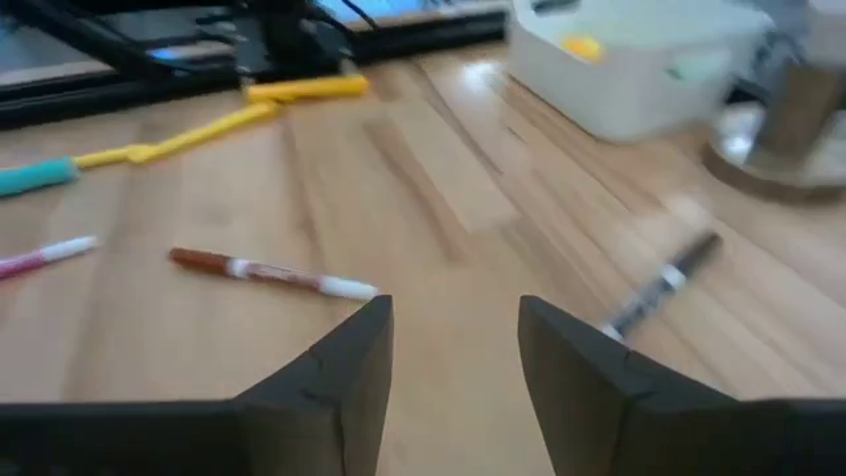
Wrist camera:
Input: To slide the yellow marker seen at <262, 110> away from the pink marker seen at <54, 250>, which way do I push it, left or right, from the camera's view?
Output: Right.
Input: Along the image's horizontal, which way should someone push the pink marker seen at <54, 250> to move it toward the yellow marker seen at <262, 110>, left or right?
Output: Right.
